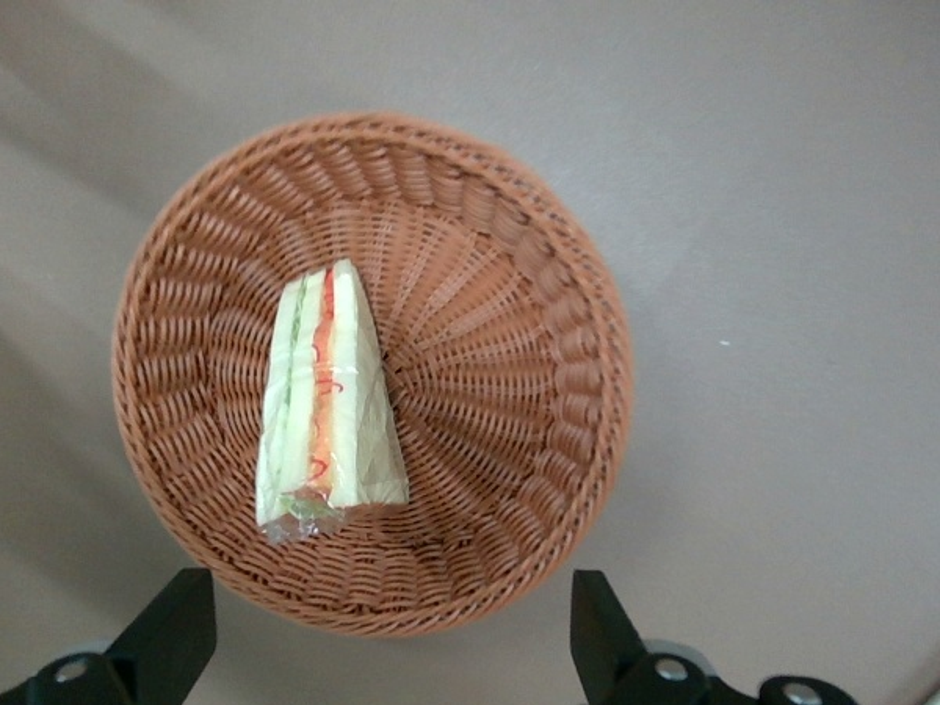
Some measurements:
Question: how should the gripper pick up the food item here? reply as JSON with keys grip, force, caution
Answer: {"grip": "close on both sides across its narrow width", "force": "light", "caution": "soft bread squashes easily and the clear wrap may slip"}

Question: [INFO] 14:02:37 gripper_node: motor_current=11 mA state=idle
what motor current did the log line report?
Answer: The log line reported a motor current of 11 mA.

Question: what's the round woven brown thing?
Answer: a wicker basket

Question: How far forward of the tool tip is the basket at [541, 329], along the tool axis, in mm? Tell me briefly.
Answer: 205 millimeters forward.

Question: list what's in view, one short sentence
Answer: A wrapped sandwich in a round wicker basket on a grey surface, with two black gripper fingers at the bottom edge.

